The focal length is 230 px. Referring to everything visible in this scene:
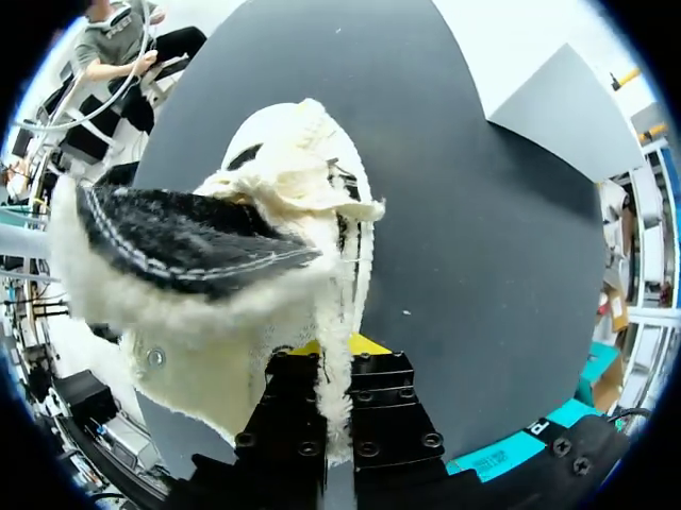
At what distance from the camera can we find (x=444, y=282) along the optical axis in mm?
163

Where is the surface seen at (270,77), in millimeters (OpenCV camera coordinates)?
(-73, -177, 167)

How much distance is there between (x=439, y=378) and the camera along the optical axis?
159 millimetres

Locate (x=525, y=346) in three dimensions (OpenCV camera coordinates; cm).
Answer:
(19.4, 10.1, 16.4)

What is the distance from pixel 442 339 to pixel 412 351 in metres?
0.027

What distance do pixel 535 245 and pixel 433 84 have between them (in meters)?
0.199

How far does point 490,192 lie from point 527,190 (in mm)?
61

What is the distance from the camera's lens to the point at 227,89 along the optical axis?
165 mm

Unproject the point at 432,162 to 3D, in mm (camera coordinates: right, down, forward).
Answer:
(75, -76, 167)

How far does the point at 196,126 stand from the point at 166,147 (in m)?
0.040

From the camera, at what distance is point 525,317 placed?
16.5 centimetres

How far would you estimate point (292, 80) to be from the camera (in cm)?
16.7

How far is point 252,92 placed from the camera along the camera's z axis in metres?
0.165

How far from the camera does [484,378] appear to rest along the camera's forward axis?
0.161 meters

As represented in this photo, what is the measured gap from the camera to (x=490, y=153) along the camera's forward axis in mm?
171

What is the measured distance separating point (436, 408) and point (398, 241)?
16.0 cm

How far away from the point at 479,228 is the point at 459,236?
23mm

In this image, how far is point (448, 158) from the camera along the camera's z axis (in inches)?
6.63
